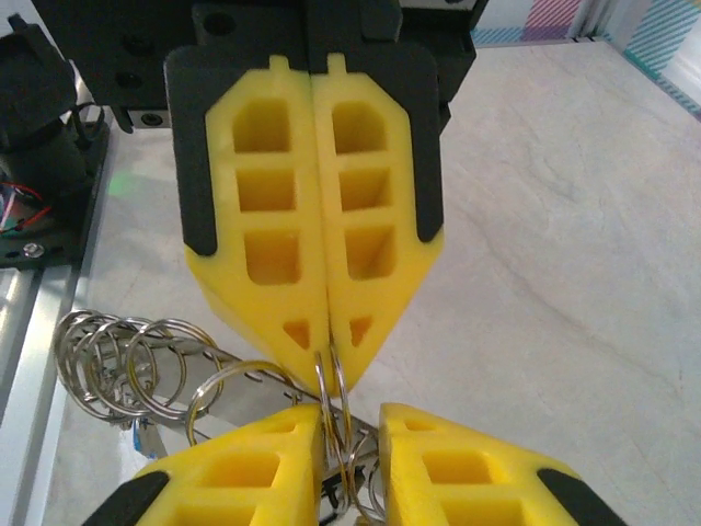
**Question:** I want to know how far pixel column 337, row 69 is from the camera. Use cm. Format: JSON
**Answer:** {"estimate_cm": 8.2}

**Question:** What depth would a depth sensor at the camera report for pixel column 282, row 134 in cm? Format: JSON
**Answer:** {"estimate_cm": 8.3}

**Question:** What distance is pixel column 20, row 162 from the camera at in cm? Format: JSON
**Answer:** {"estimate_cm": 35.7}

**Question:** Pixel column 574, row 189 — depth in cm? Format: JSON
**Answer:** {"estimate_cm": 45.2}

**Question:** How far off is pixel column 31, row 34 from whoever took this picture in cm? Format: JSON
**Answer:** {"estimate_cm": 31.6}

